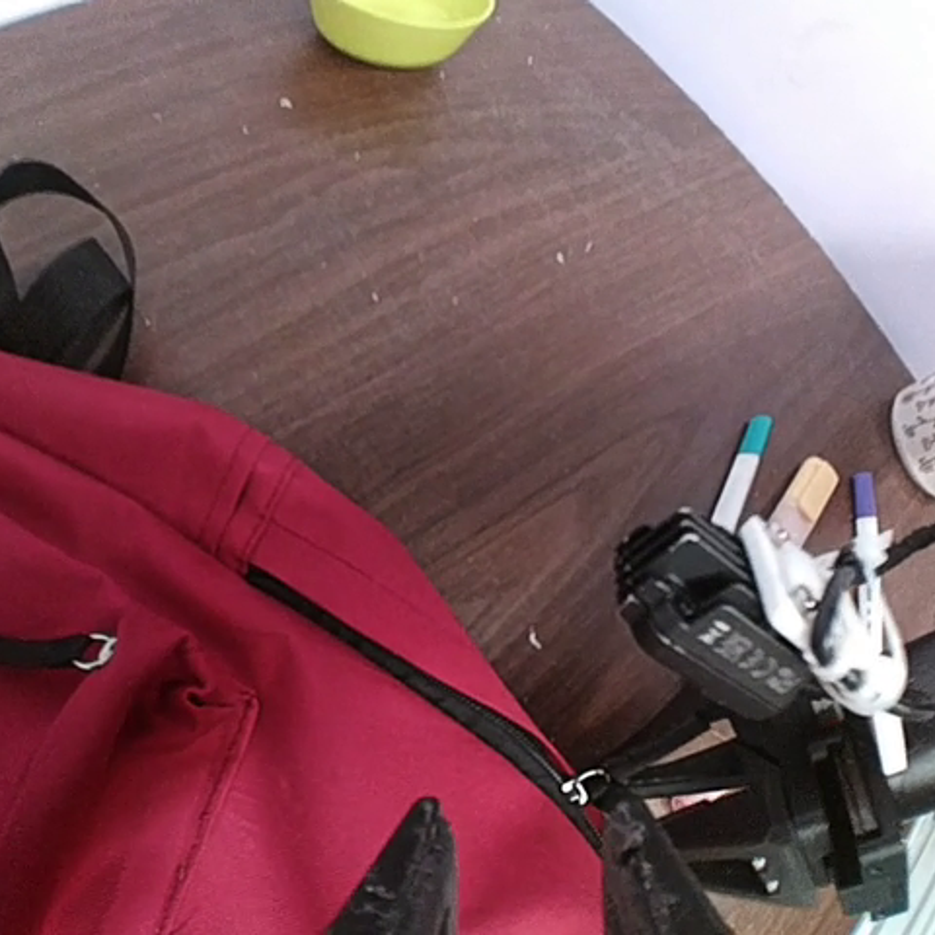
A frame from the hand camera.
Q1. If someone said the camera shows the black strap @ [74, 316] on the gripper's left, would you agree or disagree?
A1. Agree

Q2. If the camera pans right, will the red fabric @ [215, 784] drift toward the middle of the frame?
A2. No

